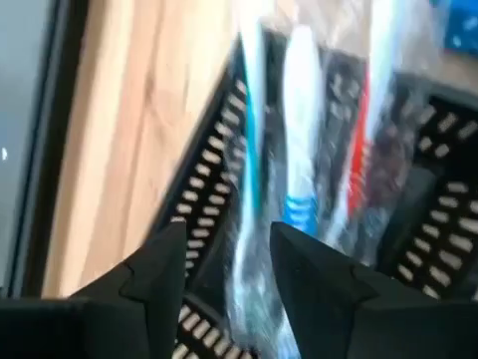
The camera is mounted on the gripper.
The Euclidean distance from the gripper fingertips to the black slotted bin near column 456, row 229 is 0.086 m.
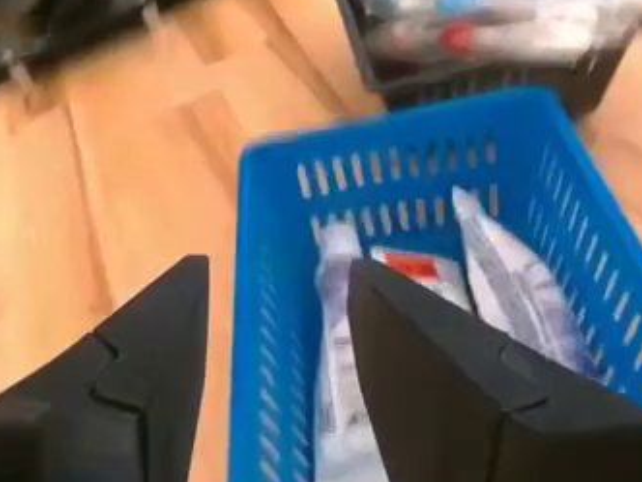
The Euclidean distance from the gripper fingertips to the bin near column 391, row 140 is 0.138 m.
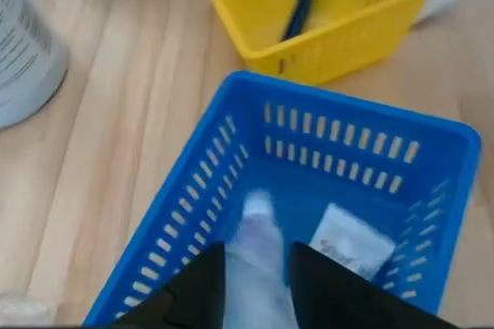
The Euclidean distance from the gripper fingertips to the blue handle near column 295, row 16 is 0.198 m.
